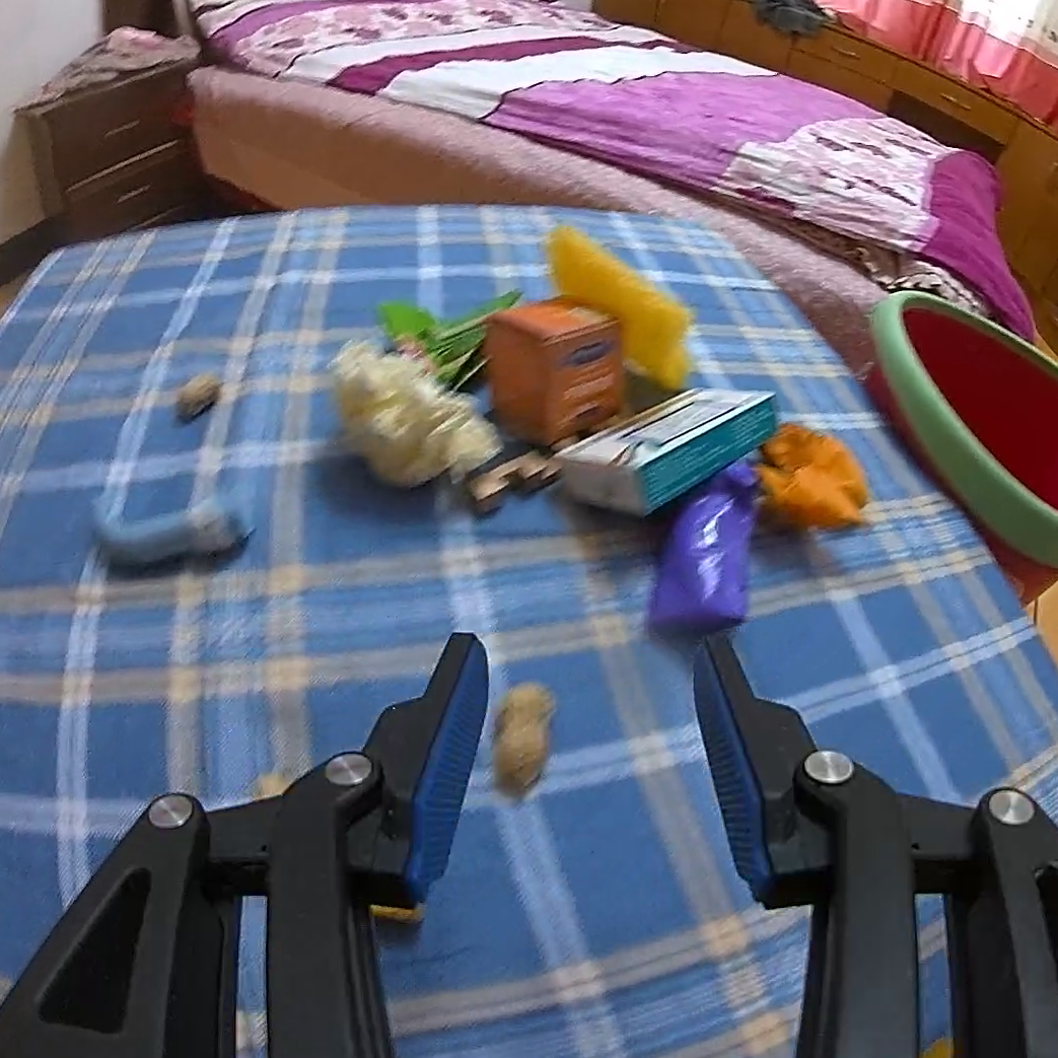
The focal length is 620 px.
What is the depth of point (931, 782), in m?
0.198
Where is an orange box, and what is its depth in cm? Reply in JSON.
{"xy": [552, 353], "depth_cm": 24.2}
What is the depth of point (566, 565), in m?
0.238
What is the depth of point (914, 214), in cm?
72.2
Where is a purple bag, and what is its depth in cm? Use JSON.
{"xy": [704, 564], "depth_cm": 22.5}
